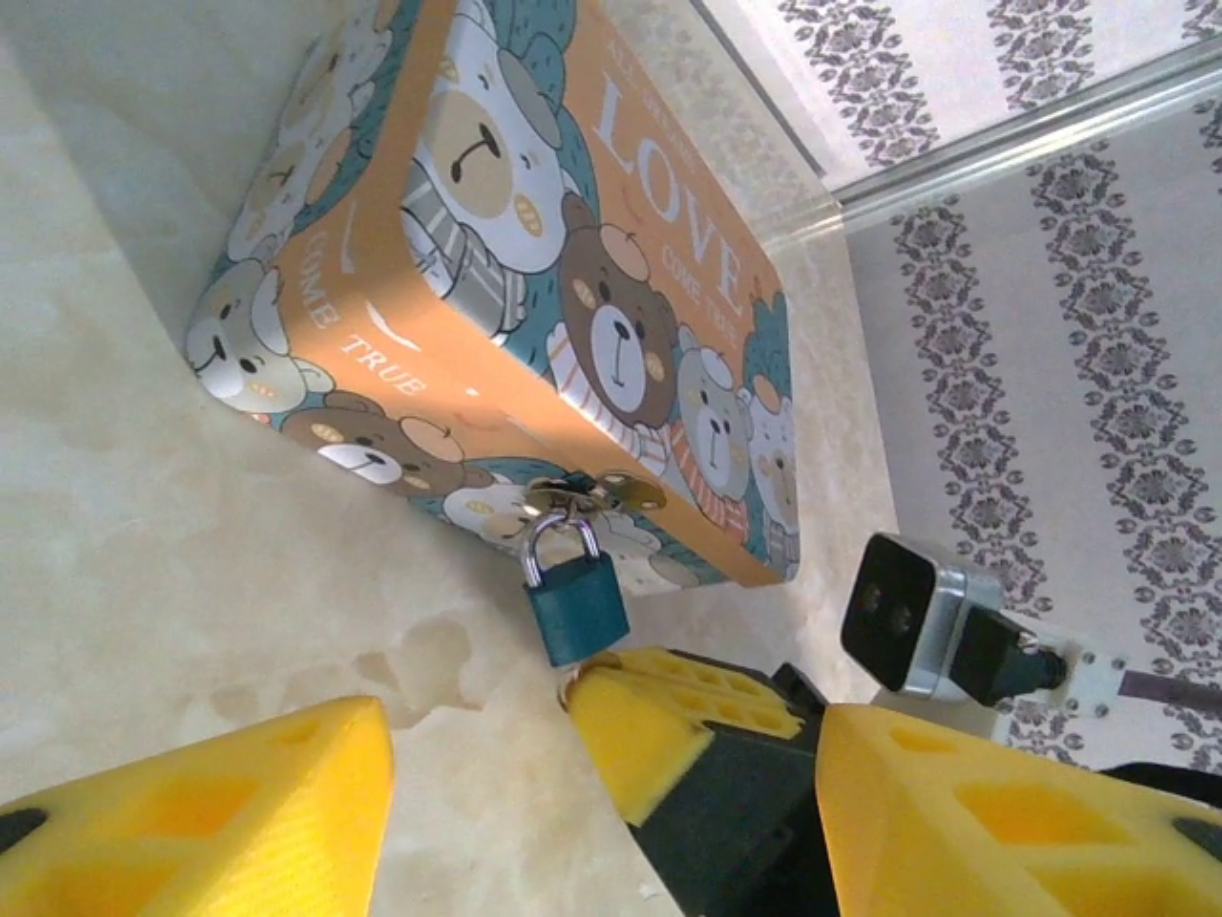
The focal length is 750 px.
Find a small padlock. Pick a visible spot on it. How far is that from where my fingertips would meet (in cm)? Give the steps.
Where the fingertips would meet: pixel (604, 739), depth ≈ 9.4 cm
Small padlock: pixel (575, 597), depth ≈ 20.0 cm
Forward = object depth - fingertip depth = 20.0 - 9.4 = 10.6 cm
Right of the fingertips ≈ -0.7 cm
Down from the fingertips ≈ 0.1 cm
Straight-line distance = sqrt(forward^2 + right^2 + down^2) = sqrt(10.6^2 + (-0.7)^2 + 0.1^2) = 10.6 cm
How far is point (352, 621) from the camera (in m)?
0.186
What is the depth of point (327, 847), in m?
0.074
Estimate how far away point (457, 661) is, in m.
0.212
